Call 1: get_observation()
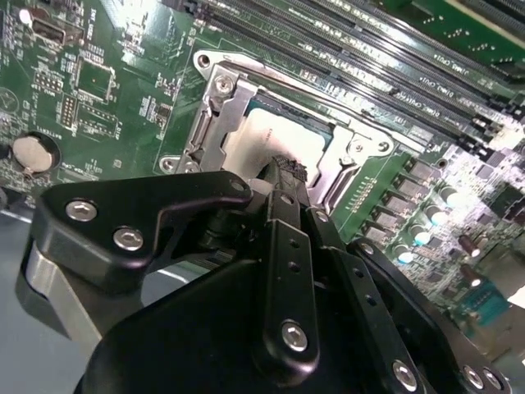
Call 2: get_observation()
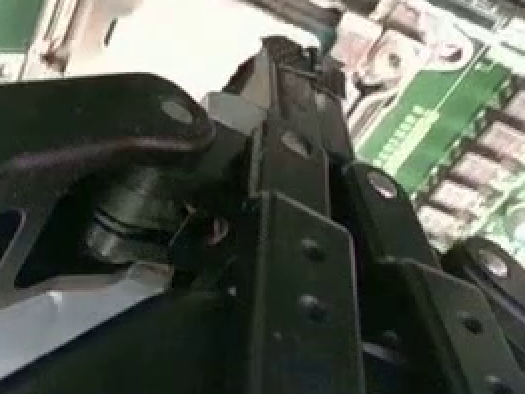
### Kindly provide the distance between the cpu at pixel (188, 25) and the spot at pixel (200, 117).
6.7 centimeters

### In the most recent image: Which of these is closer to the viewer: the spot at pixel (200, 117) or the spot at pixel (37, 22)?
the spot at pixel (200, 117)

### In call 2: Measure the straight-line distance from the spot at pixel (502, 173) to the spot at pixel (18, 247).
14.1 centimeters

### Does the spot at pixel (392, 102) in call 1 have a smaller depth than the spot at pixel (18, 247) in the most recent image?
no

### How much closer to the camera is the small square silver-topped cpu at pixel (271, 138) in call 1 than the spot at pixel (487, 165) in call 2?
4.0 centimeters

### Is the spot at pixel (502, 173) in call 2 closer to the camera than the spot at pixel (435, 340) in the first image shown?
no

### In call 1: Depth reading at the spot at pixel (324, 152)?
15.6 centimeters

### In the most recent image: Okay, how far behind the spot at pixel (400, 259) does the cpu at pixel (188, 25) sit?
6.6 centimeters

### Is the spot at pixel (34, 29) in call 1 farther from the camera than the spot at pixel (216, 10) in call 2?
no

